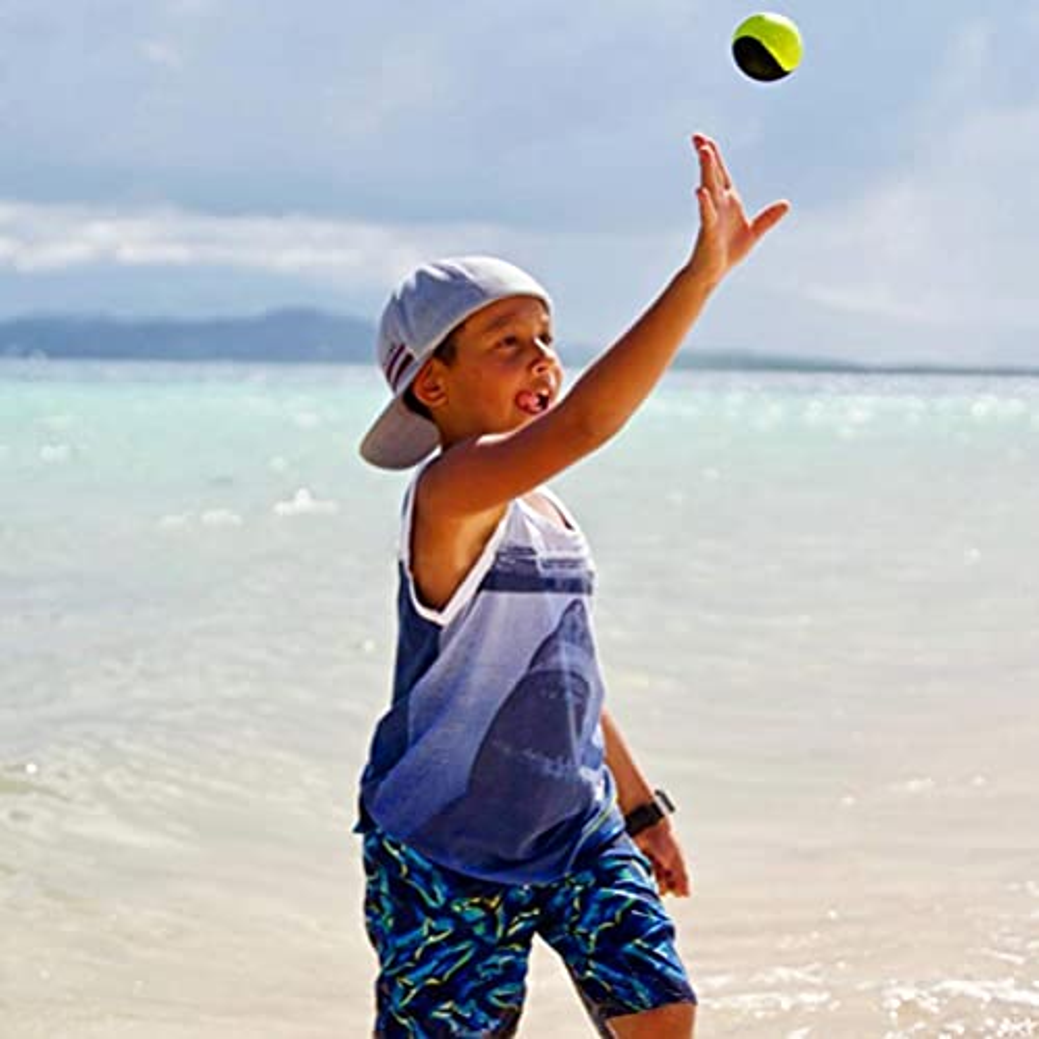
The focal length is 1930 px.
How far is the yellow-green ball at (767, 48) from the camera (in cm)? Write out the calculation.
Edge pixels: (731, 48), (804, 48)
Real size: about 13.0 cm
Apparent size = 804 - 731 = 73 px
Distance = focal length * real size / apparent size = 1930 * 13.0 / 73 = 343.7 cm
